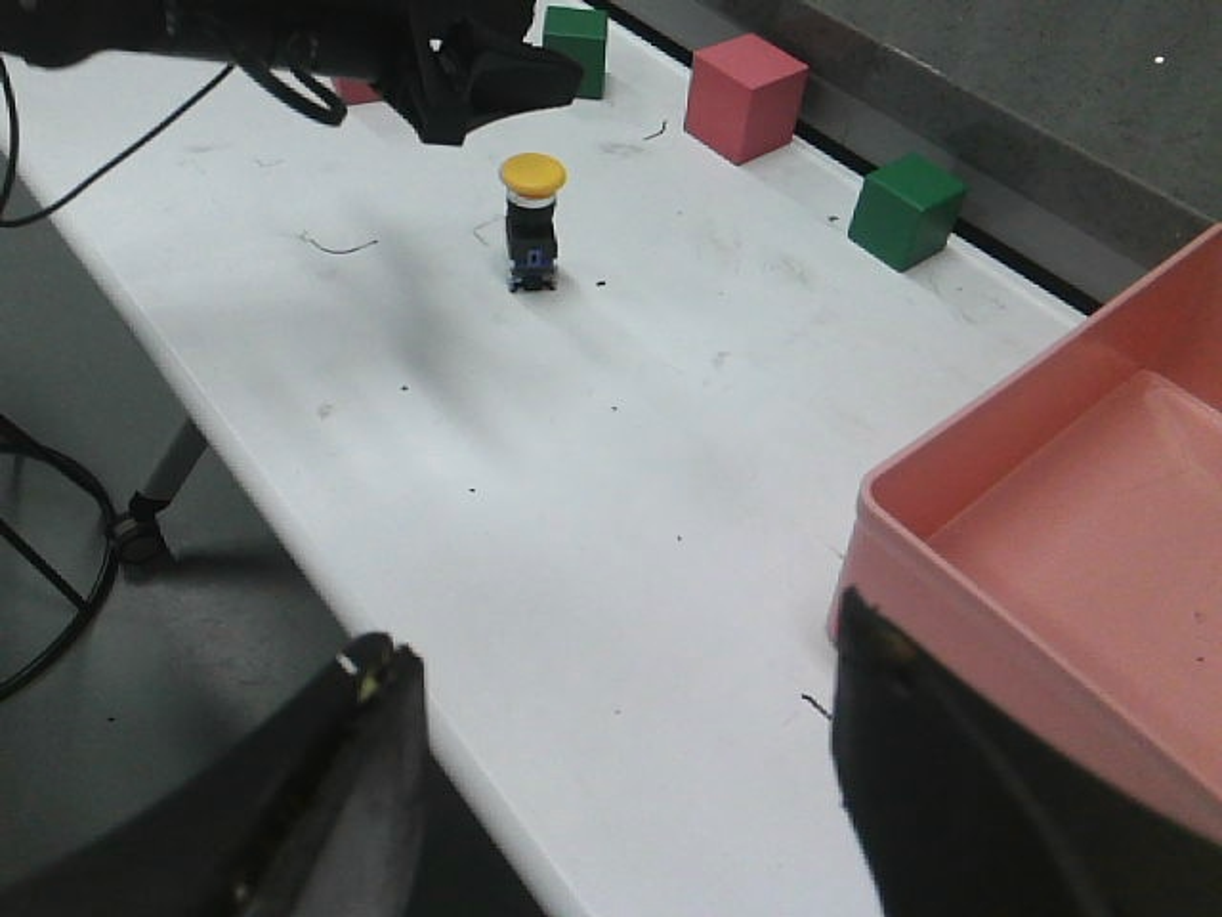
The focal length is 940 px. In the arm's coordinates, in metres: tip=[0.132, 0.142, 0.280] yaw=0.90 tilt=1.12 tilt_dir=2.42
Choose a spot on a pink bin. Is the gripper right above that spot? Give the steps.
Pink bin: pixel (1037, 543)
Spot straight below the gripper: below the image
Offset right in the image ≈ 0.238 m
Offset up in the image ≈ 0.232 m
Image right, in the arm's axes = (cos(yaw), sin(yaw)) = (cos(0.90), sin(0.90)) = (0.622, 0.783)
Image up, in the arm's axes = (-sin(yaw), cos(yaw)) = (-0.783, 0.622)
Move = offset right * image right + offset up * image up = 0.238 * (0.622, 0.783) + 0.232 * (-0.783, 0.622) = (-0.034, 0.331) m
Target = tip + move = (0.132, 0.142) + (-0.034, 0.331) = (0.098, 0.473) m
Distance to move = sqrt((-0.034)^2 + 0.331^2) = 0.333 m
Lined up (within 0.02 m)? 0.333 >= 0.02, so no
